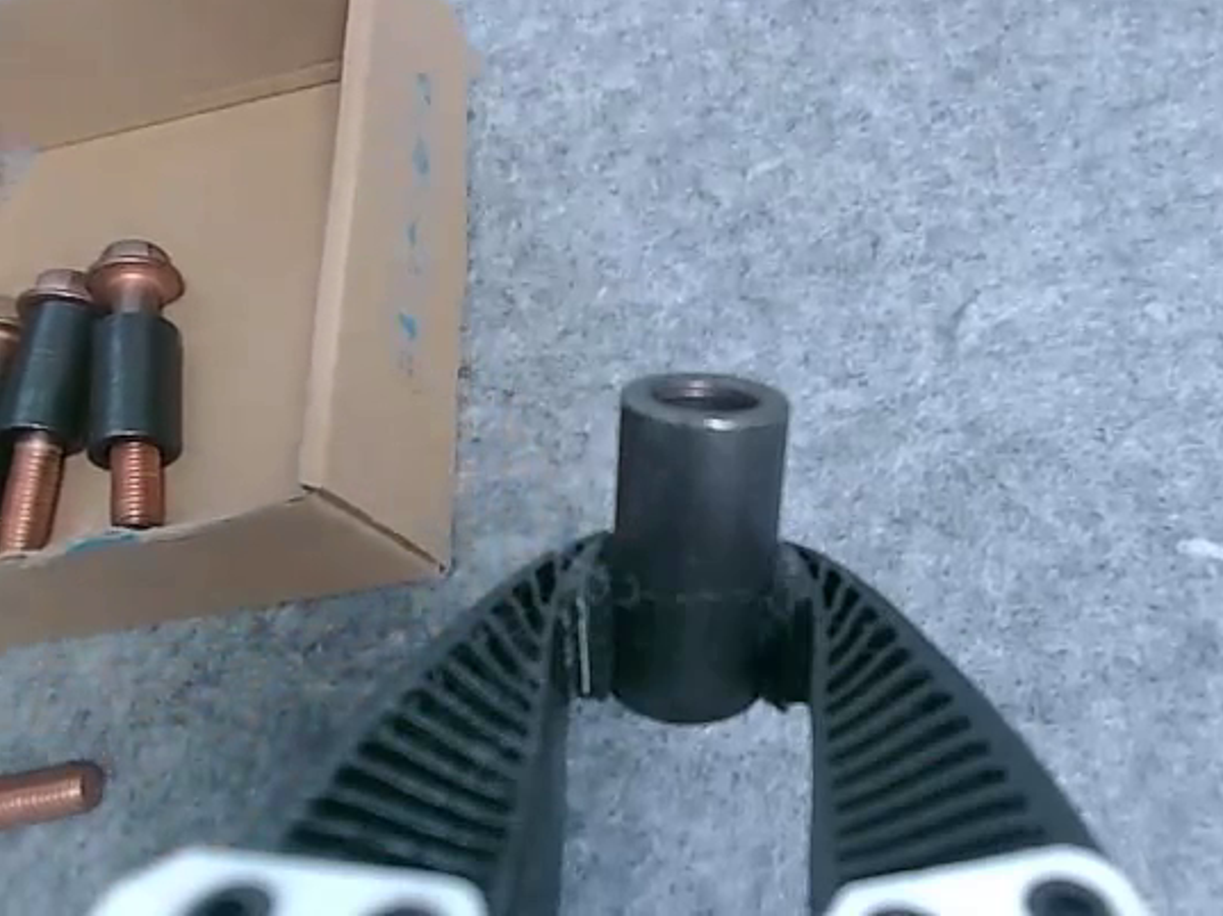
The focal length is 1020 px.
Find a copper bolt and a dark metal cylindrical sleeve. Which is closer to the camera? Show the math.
Copper bolt: pixel (55, 791), depth ~ 20.2 cm
Dark metal cylindrical sleeve: pixel (704, 438), depth ~ 10.7 cm
Depths: 10.7 < 20.2
Closer to the camera: dark metal cylindrical sleeve
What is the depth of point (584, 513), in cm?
21.6
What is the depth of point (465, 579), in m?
0.215
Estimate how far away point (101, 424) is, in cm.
23.0
